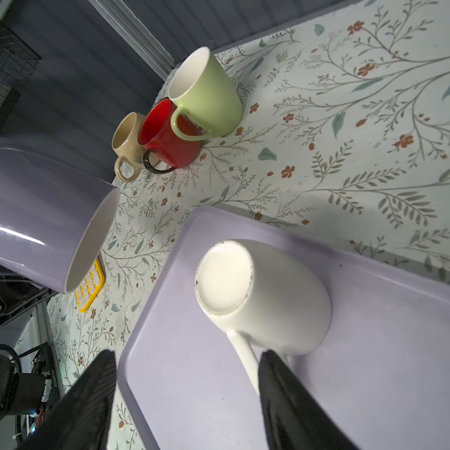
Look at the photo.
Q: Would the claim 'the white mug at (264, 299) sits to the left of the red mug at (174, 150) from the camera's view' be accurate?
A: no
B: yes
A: A
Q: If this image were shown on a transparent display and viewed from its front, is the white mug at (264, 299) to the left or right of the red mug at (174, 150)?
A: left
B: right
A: B
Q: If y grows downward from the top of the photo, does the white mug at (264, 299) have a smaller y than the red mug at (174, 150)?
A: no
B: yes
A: A
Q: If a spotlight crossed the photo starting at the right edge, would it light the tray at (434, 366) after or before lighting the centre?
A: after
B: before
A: B
